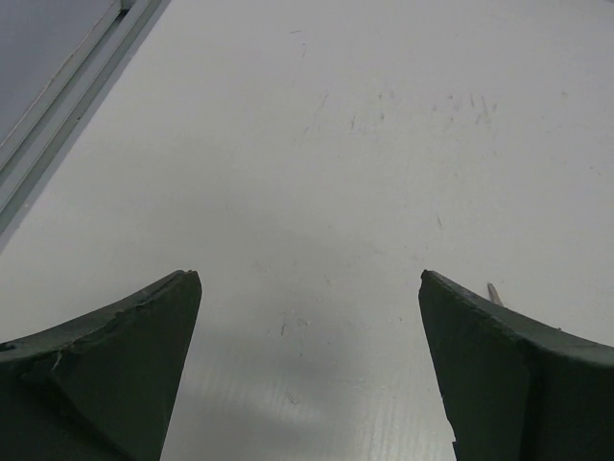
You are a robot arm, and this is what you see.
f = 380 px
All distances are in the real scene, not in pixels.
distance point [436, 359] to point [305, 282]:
105 millimetres
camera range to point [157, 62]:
274 millimetres
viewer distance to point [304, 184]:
250 millimetres
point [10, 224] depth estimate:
210 millimetres
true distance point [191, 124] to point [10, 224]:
122 millimetres
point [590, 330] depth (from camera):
241 millimetres
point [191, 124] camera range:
256 millimetres
